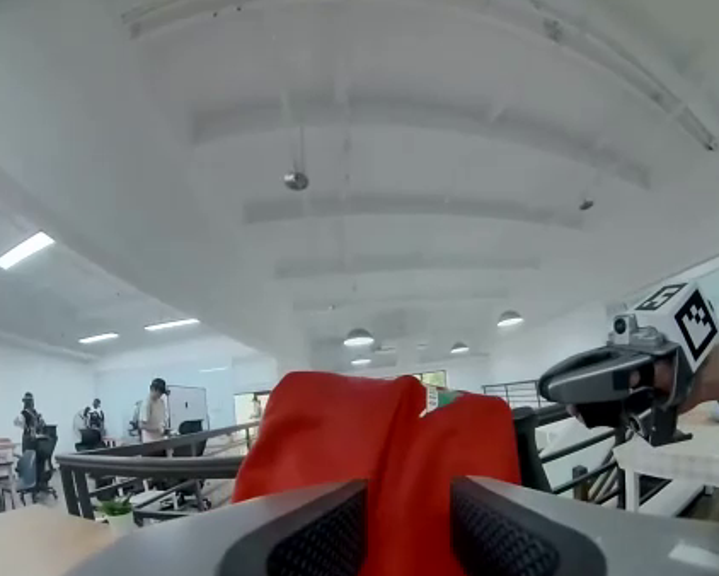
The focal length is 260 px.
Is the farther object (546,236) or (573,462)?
(546,236)

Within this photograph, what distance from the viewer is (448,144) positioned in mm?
2698

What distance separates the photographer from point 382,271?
4840 mm

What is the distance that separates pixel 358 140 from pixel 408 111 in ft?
1.923

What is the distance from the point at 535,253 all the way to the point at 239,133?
508.0 centimetres

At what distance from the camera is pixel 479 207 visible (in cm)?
358.0

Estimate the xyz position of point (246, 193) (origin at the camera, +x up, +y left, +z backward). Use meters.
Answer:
(1.176, 1.388, -3.168)

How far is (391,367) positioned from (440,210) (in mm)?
4118

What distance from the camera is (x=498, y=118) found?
2.321m

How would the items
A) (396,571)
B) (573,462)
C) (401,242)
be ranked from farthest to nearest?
(401,242), (573,462), (396,571)

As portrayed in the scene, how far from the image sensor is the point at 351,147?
9.050 ft

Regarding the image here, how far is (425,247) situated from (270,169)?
2.670 metres

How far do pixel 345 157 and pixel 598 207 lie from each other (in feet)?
13.070

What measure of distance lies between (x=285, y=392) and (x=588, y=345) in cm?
618.6

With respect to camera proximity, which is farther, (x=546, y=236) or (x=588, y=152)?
(x=546, y=236)

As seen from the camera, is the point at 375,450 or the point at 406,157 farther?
the point at 406,157

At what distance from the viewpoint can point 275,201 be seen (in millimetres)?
3367

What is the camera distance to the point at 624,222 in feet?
10.601

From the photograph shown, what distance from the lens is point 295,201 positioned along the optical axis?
3.405m

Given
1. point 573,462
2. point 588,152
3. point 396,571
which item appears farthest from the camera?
point 588,152

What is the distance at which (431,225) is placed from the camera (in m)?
3.917

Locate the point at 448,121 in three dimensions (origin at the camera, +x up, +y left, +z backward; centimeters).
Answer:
(172.6, -81.7, -240.0)

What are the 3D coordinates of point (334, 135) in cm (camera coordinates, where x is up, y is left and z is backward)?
(156.1, 29.0, -260.2)
